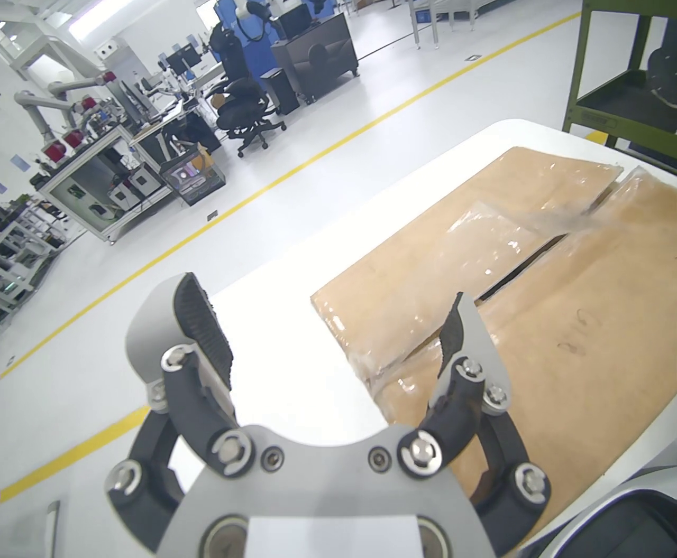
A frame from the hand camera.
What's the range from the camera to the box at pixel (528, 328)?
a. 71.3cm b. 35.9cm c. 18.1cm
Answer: c
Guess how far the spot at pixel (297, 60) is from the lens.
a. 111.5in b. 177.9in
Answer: a
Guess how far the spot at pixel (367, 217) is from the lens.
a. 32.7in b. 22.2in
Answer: b
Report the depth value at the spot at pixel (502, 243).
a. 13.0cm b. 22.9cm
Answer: b
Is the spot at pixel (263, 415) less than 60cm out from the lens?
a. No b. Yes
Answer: b
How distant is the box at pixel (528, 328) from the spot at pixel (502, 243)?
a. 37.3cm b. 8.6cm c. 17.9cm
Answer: b
